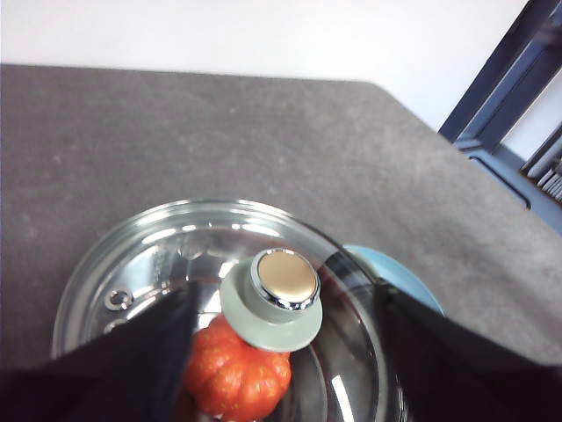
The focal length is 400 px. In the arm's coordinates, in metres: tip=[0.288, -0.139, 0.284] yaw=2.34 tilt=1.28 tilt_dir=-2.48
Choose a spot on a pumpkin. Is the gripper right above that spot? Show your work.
Pumpkin: pixel (238, 374)
Where the gripper would land: below the picture
Offset right in the picture: about 0.020 m
Offset up in the picture: about 0.060 m
Picture right, in the arm's axes = (cos(yaw), sin(yaw)) = (cos(2.34), sin(2.34)) = (-0.696, 0.718)
Picture up, in the arm's axes = (-sin(yaw), cos(yaw)) = (-0.718, -0.696)
Move = offset right * picture right + offset up * picture up = 0.020 * (-0.696, 0.718) + 0.060 * (-0.718, -0.696) = (-0.057, -0.027) m
Goal = tip + move = (0.288, -0.139) + (-0.057, -0.027) = (0.231, -0.166) m
Length of the move = sqrt((-0.057)^2 + (-0.027)^2) = 0.063 m
Lined up (within 0.02 m)? 0.063 >= 0.02, so no
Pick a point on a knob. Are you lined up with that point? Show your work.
Knob: pixel (281, 294)
Where the gripper would land: below the picture
Offset right in the picture: about 0.022 m
Offset up in the picture: about 0.062 m
Picture right, in the arm's axes = (cos(yaw), sin(yaw)) = (cos(2.34), sin(2.34)) = (-0.696, 0.718)
Picture up, in the arm's axes = (-sin(yaw), cos(yaw)) = (-0.718, -0.696)
Move = offset right * picture right + offset up * picture up = 0.022 * (-0.696, 0.718) + 0.062 * (-0.718, -0.696) = (-0.060, -0.027) m
Goal = tip + move = (0.288, -0.139) + (-0.060, -0.027) = (0.228, -0.166) m
Length of the move = sqrt((-0.060)^2 + (-0.027)^2) = 0.066 m
Lined up (within 0.02 m)? 0.066 >= 0.02, so no
